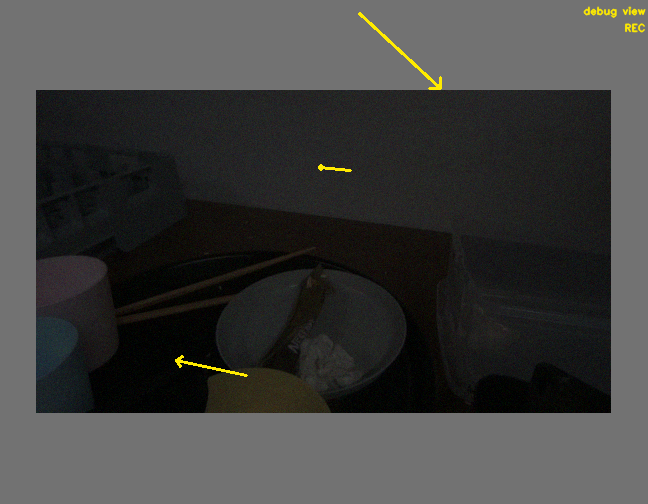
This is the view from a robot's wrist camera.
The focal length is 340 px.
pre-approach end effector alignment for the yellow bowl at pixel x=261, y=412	Left: 8 cm, down: 14 cm
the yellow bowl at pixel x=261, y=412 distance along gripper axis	10 cm
